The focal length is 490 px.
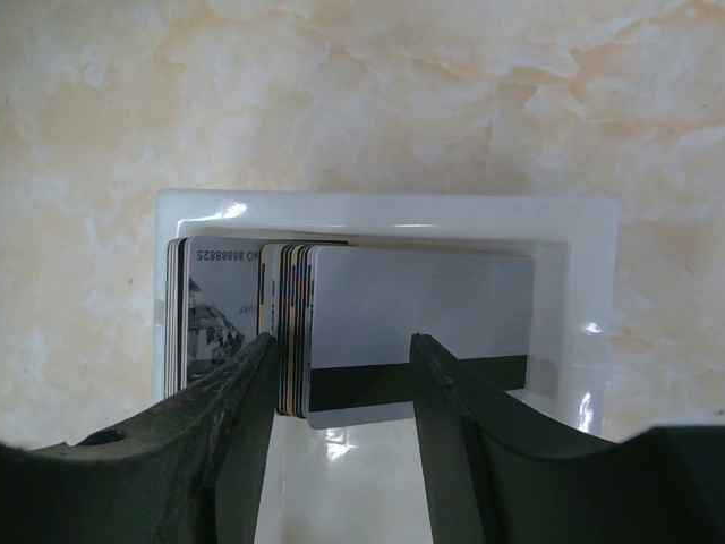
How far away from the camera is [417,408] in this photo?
0.136 metres

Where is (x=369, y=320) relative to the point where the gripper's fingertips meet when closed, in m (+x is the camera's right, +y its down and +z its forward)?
(0.007, -0.007, -0.002)

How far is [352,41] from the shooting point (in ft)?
0.664

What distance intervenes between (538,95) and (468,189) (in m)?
0.043

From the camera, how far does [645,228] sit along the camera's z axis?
179 mm

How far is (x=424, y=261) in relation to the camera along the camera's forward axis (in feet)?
0.501

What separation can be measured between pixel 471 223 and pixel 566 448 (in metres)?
0.099

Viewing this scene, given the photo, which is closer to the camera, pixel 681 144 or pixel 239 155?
pixel 681 144

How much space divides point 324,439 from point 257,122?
0.141m

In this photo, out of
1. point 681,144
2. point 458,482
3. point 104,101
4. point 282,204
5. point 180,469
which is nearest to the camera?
point 180,469

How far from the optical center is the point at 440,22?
0.636 feet

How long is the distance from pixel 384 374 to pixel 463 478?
72 millimetres

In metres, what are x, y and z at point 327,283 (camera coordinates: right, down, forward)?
(-0.010, 0.003, 0.139)

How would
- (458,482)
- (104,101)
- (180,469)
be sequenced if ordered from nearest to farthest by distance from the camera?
1. (180,469)
2. (458,482)
3. (104,101)

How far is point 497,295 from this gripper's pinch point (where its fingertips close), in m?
0.056

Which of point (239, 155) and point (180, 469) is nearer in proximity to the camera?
point (180, 469)

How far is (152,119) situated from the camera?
0.226 m

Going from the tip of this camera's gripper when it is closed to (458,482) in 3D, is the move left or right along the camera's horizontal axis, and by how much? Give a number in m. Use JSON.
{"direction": "right", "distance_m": 0.021}

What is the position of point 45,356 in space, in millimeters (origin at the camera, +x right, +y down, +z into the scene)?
(-161, 43, 246)

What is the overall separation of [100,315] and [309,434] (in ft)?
0.390

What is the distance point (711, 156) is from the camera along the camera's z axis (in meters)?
0.173

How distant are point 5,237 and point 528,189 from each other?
0.256 metres

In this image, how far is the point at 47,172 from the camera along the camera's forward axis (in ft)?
0.792

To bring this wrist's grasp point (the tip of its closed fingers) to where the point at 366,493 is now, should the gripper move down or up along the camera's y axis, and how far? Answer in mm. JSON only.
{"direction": "down", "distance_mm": 73}

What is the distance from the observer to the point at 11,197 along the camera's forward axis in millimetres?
247

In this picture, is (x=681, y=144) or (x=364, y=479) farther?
(x=364, y=479)

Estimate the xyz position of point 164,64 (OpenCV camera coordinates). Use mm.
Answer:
(-91, -96, 224)
